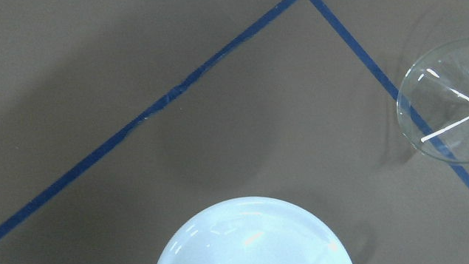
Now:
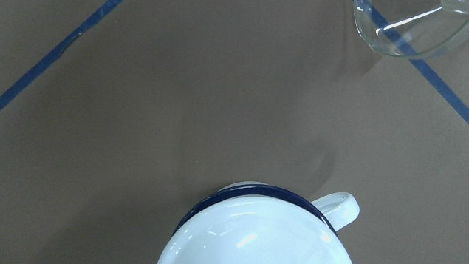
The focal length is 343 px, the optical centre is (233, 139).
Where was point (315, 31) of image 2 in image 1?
[362, 125]
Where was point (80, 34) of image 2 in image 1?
[145, 118]
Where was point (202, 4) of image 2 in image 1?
[262, 96]
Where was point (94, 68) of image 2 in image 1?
[159, 152]
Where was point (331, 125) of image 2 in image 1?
[376, 211]
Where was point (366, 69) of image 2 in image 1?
[405, 161]
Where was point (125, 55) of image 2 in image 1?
[189, 140]
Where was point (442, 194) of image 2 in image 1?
out of view
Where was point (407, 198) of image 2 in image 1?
out of view
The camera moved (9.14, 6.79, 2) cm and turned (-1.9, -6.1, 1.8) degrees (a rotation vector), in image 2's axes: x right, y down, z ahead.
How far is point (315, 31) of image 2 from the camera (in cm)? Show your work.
In image 1: (362, 125)
Lens distortion: small
Without the rotation = (362, 125) rotated by (1.9, 6.1, -1.8) degrees = (405, 108)
Disparity in x = 405 - 315 = 90 px
Pixels from centre = 405 - 233 = 172 px
Depth = (focal length * move right - pixels from centre * move ahead) / disparity = (343 * 9.14 - 172 * 2) / 90 = (3135.02 - 344) / 90 = 2791.02 / 90 = 31.0 cm
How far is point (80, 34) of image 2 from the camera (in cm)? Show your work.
In image 1: (145, 118)
Lens distortion: small
Without the rotation = (145, 118) rotated by (1.9, 6.1, -1.8) degrees = (182, 109)
Disparity in x = 182 - 80 = 102 px
Pixels from centre = 182 - 233 = -51 px
Depth = (focal length * move right - pixels from centre * move ahead) / disparity = (343 * 9.14 - (-51) * 2) / 102 = (3135.02 - (-102)) / 102 = 3237.02 / 102 = 31.7 cm
